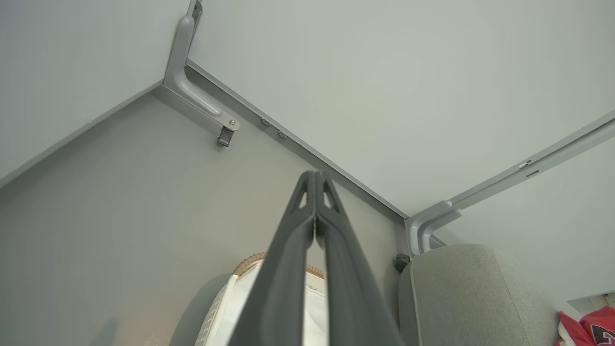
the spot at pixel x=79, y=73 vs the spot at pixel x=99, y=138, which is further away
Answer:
The spot at pixel x=99, y=138
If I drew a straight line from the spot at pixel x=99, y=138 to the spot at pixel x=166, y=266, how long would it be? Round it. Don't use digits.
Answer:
Thirty-one centimetres
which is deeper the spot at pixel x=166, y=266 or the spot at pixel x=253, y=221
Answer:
The spot at pixel x=253, y=221
